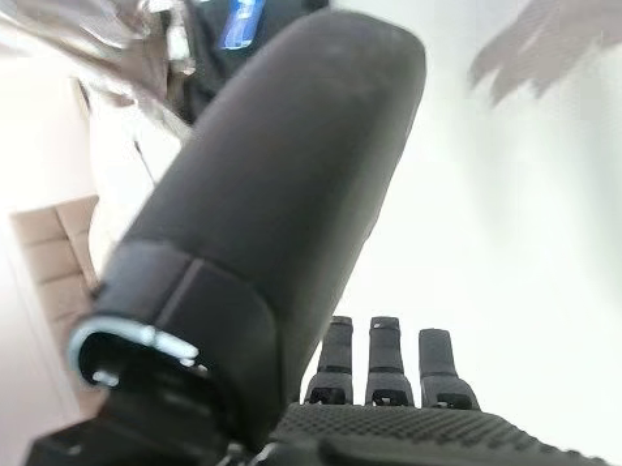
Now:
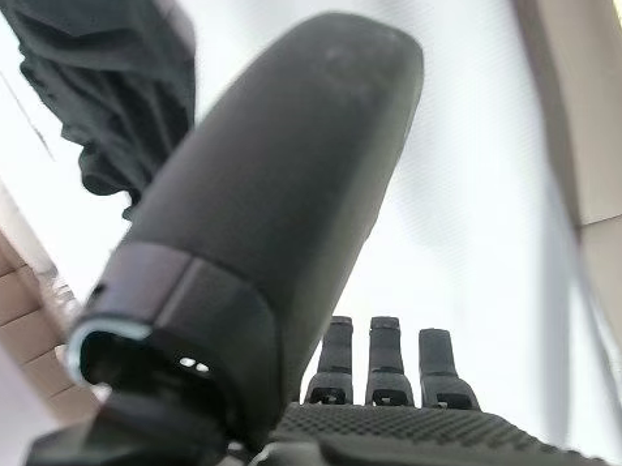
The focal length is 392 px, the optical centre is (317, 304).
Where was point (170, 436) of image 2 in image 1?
on the gripper
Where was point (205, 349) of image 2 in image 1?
on the gripper
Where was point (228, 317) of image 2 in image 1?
on the gripper
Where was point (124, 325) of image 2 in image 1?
on the gripper
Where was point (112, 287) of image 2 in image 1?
on the gripper
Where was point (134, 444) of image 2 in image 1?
on the gripper
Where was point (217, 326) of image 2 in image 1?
on the gripper
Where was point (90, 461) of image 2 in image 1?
on the gripper
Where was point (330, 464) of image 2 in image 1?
on the gripper
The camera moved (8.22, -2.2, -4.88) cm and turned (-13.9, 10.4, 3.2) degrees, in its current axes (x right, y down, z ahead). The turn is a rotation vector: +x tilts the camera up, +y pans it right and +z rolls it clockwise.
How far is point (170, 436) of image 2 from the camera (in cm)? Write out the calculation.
Match in image 1: it moves with the camera, so can't triangulate
Depth by eye ≈ 4.8 cm
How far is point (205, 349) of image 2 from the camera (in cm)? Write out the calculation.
Match in image 1: it moves with the camera, so can't triangulate
Depth by eye ≈ 4.5 cm
